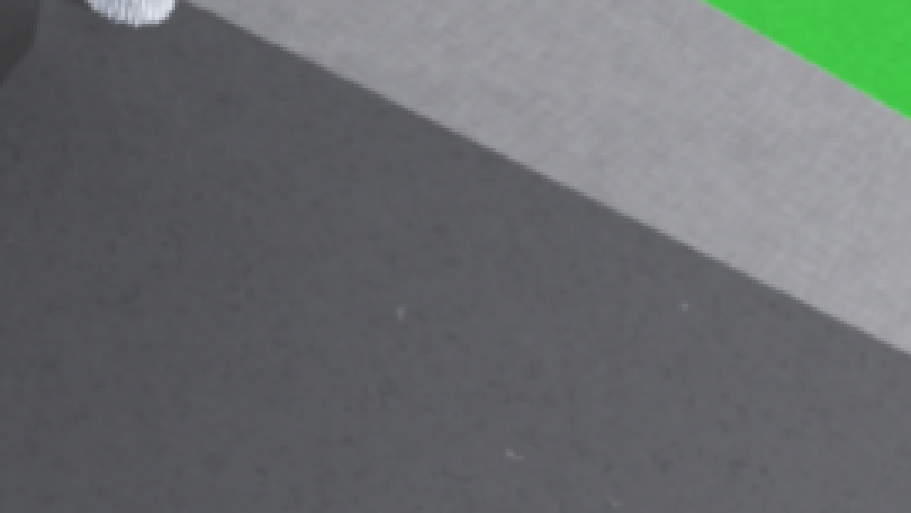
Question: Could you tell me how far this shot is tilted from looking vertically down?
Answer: Approximately 50 deg.

